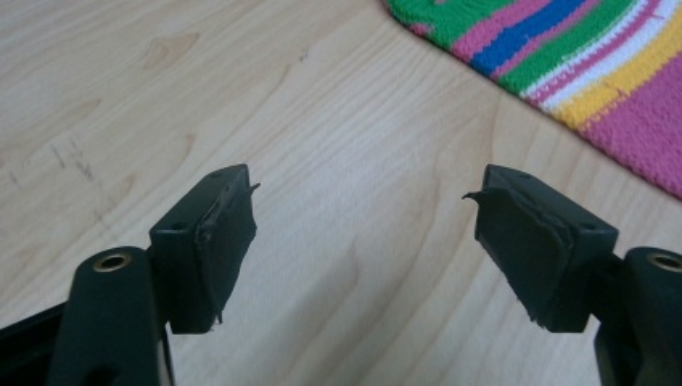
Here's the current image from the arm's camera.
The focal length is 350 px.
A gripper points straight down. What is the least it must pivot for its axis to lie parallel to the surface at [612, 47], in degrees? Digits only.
89
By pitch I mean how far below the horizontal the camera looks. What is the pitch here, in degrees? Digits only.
62
